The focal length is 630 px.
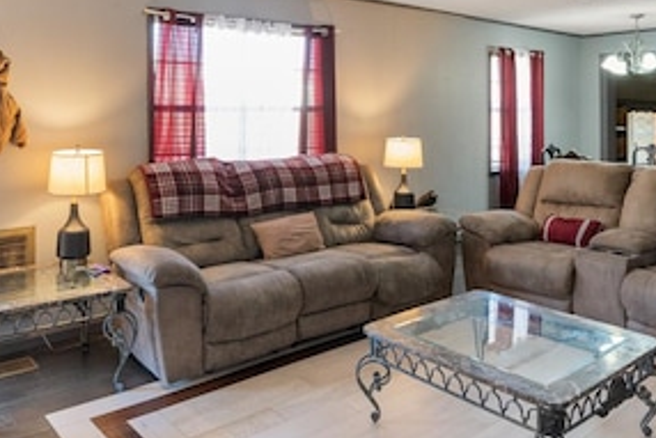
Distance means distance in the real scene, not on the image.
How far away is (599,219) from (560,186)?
407mm

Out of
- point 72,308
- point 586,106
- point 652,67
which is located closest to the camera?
point 72,308

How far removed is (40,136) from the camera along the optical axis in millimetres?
3633

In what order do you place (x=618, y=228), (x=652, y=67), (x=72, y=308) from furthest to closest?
(x=652, y=67) → (x=618, y=228) → (x=72, y=308)

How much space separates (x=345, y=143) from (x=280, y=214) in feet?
4.06

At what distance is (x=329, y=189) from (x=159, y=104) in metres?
1.34

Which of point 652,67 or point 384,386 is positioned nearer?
point 384,386

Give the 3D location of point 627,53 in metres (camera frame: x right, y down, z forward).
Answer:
(3.19, -1.80, 6.82)

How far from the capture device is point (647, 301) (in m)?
3.70

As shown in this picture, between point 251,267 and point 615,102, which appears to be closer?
point 251,267

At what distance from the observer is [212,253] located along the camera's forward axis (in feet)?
12.8

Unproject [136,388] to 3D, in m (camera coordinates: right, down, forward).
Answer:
(-0.98, 0.84, 3.31)

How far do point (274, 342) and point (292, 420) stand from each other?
0.64m

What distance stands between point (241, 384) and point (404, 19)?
370 centimetres

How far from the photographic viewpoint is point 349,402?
3176mm

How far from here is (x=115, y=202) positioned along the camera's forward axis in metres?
3.75

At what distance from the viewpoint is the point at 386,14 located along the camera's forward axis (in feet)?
18.0

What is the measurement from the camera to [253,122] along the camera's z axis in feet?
15.5

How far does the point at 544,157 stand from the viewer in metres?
7.46

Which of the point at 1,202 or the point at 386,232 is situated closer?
the point at 1,202

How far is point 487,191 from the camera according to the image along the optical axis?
6884 mm

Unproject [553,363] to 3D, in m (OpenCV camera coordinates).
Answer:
(0.89, 0.55, 2.70)

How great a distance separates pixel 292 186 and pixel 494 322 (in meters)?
1.73
